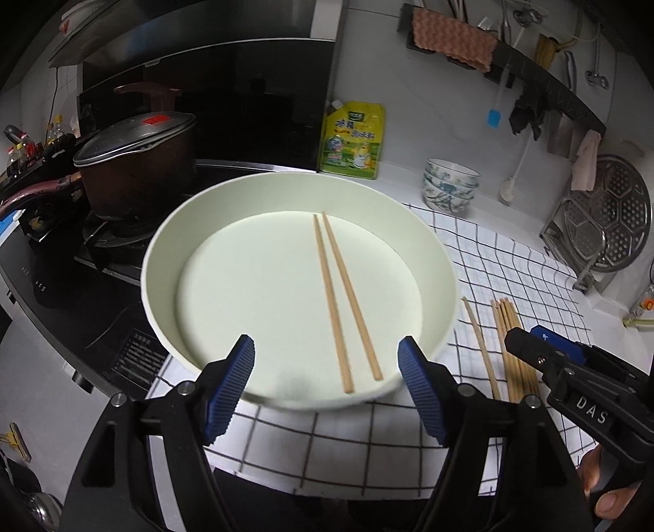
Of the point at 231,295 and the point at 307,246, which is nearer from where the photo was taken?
the point at 231,295

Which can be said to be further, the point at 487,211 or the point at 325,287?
the point at 487,211

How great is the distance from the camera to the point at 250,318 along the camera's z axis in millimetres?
219

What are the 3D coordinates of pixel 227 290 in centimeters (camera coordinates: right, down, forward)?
(-9.9, 1.6, 23.7)

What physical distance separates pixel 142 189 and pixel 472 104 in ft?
2.086

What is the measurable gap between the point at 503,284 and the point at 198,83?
2.402 feet

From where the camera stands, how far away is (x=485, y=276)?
353 mm

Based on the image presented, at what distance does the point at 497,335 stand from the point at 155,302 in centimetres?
38.2

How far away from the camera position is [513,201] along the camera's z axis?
0.517 meters

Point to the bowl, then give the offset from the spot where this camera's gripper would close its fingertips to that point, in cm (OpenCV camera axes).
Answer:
[164,262], offset (-15.6, -4.6, 7.4)

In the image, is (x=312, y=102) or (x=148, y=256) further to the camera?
(x=312, y=102)

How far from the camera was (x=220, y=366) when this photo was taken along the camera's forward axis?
0.085 m

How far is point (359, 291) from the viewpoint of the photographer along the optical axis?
0.858ft

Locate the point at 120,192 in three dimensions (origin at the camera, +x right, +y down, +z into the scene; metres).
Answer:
(-0.249, -0.099, 0.213)

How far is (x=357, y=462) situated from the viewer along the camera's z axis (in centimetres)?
15.7

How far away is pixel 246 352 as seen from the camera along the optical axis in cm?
10.4

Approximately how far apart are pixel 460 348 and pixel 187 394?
275mm

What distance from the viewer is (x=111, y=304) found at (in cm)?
21.9
